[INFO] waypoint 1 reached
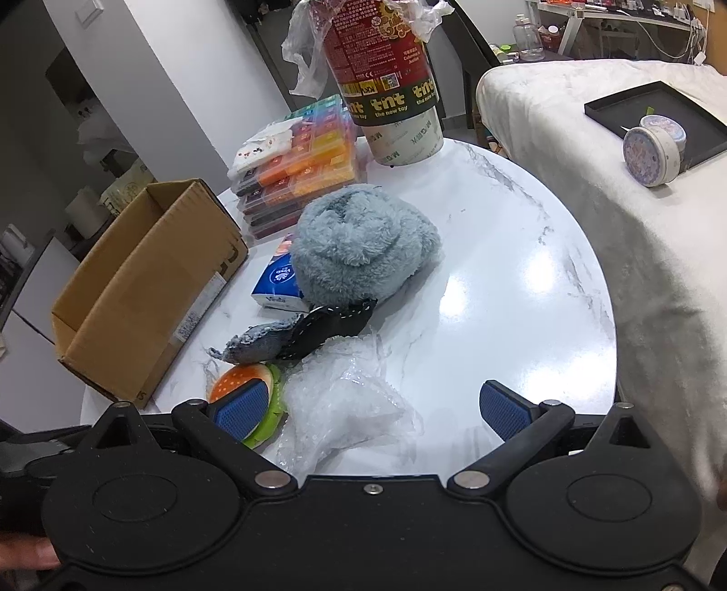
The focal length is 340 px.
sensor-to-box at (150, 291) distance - 23.8 centimetres
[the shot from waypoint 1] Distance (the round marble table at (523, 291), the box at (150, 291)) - 28.4 centimetres
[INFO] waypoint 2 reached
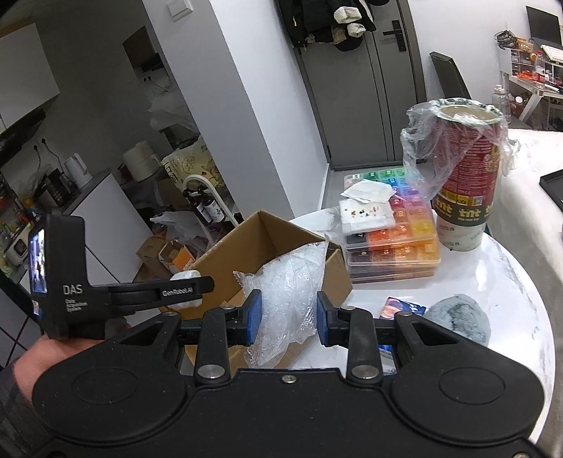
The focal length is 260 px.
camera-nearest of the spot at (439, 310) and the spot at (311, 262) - the spot at (311, 262)
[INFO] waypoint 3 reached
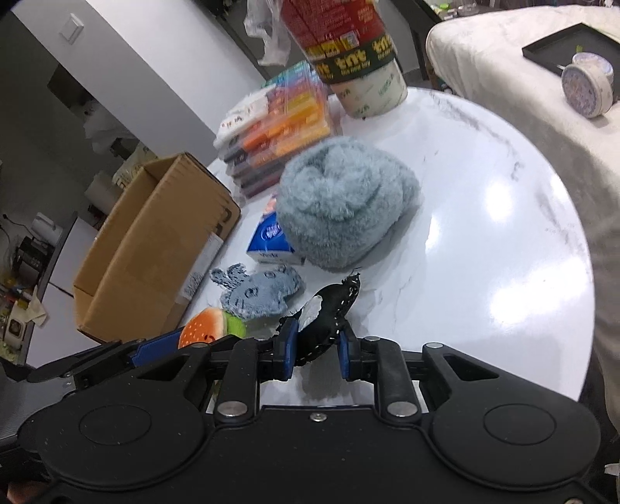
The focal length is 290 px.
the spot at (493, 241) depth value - 16.2 centimetres
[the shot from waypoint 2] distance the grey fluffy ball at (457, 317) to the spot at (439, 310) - 2.1 centimetres
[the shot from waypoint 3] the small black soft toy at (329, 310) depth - 13.7 centimetres
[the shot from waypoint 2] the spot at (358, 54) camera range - 132.4 centimetres
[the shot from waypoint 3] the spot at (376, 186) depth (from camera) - 15.9 centimetres
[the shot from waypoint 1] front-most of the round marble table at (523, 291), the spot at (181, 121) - the round marble table at (523, 291)
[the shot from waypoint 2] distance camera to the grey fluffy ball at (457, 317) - 21.4 centimetres
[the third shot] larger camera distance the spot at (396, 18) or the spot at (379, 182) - the spot at (396, 18)
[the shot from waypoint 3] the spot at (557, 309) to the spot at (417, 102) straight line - 25.6 centimetres
